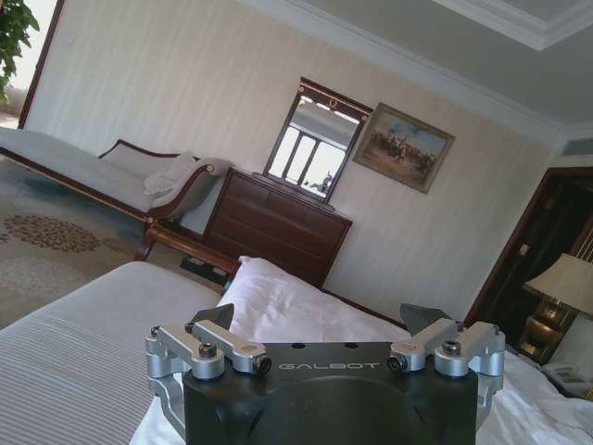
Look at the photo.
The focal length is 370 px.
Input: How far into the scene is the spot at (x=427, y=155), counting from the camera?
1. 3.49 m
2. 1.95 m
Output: 1
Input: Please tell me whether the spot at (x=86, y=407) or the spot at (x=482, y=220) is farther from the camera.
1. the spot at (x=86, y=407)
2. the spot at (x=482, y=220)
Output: 2
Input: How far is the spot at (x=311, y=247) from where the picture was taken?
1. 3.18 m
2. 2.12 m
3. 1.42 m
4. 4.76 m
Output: 1
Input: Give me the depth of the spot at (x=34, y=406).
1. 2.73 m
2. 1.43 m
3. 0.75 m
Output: 3
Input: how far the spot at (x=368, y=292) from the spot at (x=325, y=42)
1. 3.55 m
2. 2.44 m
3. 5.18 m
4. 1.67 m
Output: 2
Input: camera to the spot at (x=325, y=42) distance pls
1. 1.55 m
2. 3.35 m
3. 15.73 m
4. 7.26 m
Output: 2
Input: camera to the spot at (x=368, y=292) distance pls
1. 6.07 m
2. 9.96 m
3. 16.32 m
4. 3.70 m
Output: 4
